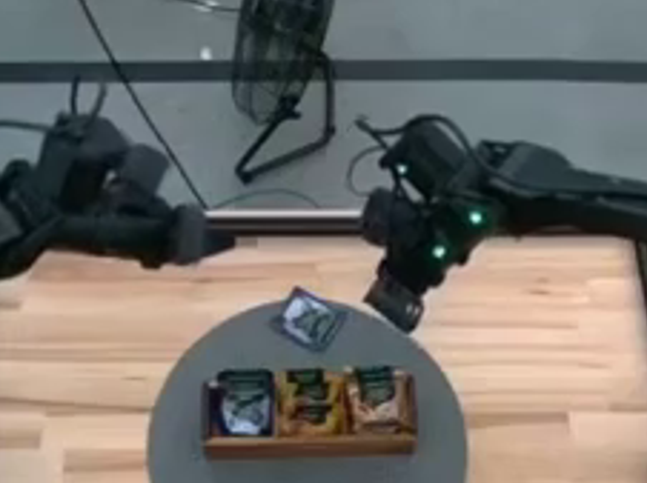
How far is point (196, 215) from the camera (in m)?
0.837
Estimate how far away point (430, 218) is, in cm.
92.4
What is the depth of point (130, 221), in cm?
87.4
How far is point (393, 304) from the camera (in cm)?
91.1
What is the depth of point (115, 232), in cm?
86.7
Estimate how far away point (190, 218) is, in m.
0.835
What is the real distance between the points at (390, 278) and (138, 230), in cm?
25.4
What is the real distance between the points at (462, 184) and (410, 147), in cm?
6.2
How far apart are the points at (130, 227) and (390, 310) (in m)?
0.268
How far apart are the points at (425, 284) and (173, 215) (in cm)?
28.2
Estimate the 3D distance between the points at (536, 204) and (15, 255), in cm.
45.9
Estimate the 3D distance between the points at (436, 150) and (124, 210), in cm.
30.3
